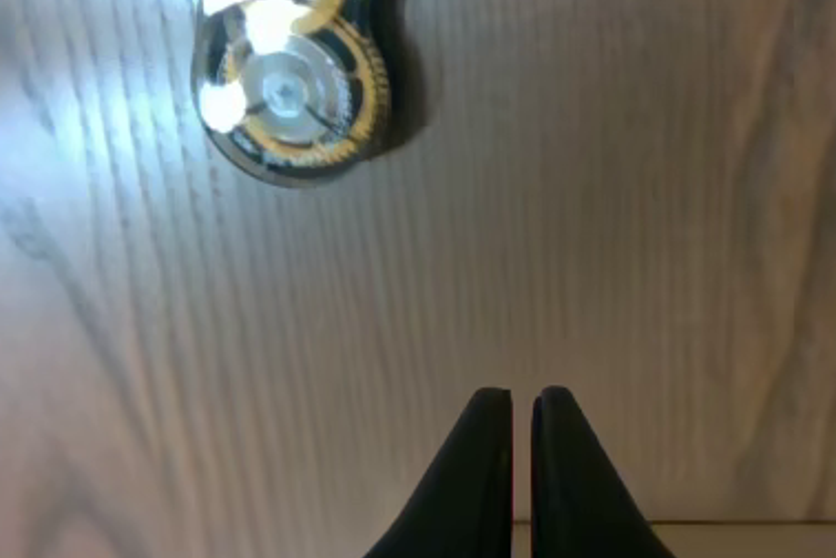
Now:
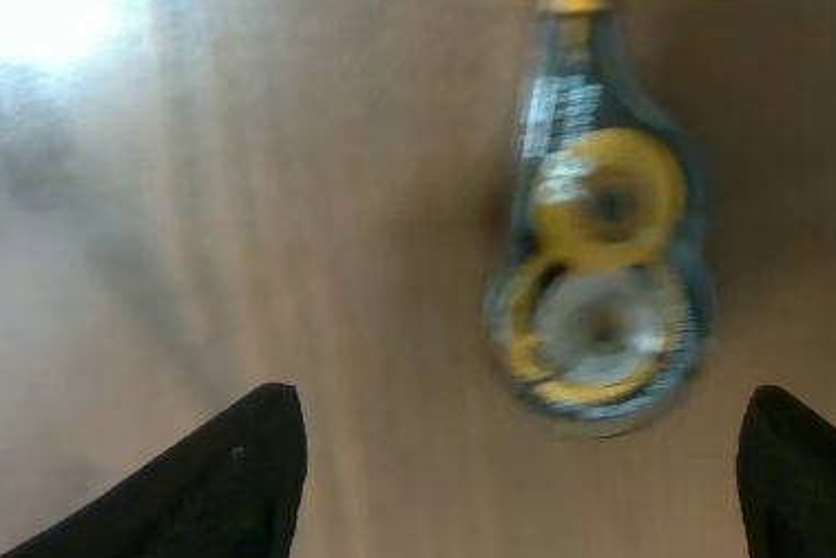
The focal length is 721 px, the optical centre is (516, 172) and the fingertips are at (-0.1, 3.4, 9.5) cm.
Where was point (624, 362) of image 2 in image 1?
[305, 121]
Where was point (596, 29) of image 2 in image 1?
out of view
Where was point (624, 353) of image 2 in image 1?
[305, 113]
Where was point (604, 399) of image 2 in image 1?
[286, 152]
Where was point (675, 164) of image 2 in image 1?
out of view
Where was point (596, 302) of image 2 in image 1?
[275, 59]
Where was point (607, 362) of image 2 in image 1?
[288, 119]
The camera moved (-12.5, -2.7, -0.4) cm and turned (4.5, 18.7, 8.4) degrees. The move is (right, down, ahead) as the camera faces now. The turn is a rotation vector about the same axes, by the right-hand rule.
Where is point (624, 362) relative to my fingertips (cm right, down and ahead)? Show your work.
Same point in image 1: (305, 121)
Lens distortion: small
With the camera's turn undone = (305, 121) rotated by (-4.5, -18.7, -8.4) degrees = (10, 230)
Shift in x = 10 - 624 = -614 px
Pixels from centre = 10 - 516 = -506 px
Depth = (focal length * move right - pixels from centre * move ahead) / shift = (721 * (-12.5) - (-506) * (-0.4)) / (-614) = (-9012.5 - 202.4) / (-614) = -9214.9 / (-614) = 15.0 cm
Right of the camera = (x - centre x) * depth / focal length = (624 - 516) * 15.0 / 721 = 2.2 cm
Down from the camera = (y - centre y) * depth / focal length = (362 - 172) * 15.0 / 721 = 4.0 cm
From the fingertips = (right, down, depth) - fingertips = (2.2, 4.0, 15.0) - (-0.1, 3.4, 9.5) = (2.3, 0.6, 5.5) cm
Between the fingers? no
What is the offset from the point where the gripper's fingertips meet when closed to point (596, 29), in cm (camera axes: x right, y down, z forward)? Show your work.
Same point in image 1: out of view, so can't triangulate
Depth by eye ≈ 14.2 cm
Right of the camera = (x - centre x) * depth / focal length = (596 - 516) * 14.2 / 721 = 1.6 cm
Down from the camera = (y - centre y) * depth / focal length = (29 - 172) * 14.2 / 721 = -2.8 cm
From the fingertips = (right, down, depth) - fingertips = (1.6, -2.8, 14.2) - (-0.1, 3.4, 9.5) = (1.7, -6.2, 4.7) cm
Between the fingers? no
